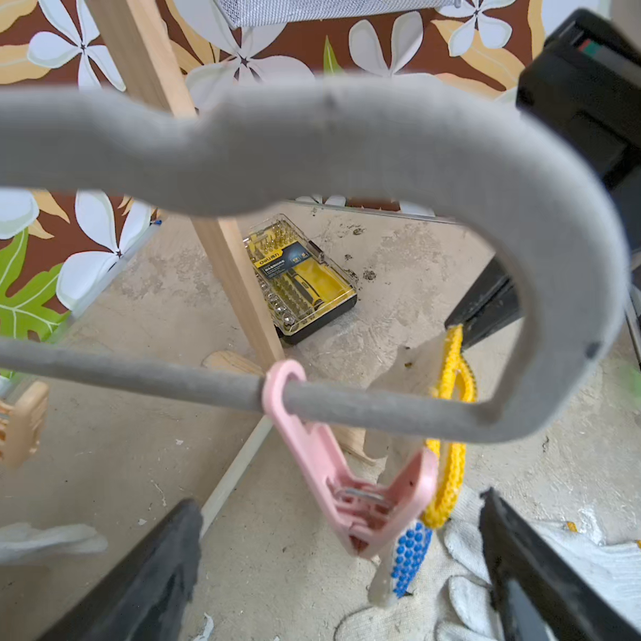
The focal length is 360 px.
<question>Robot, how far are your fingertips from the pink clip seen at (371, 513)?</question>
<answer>Around 1.6 centimetres to the pink clip seen at (371, 513).</answer>
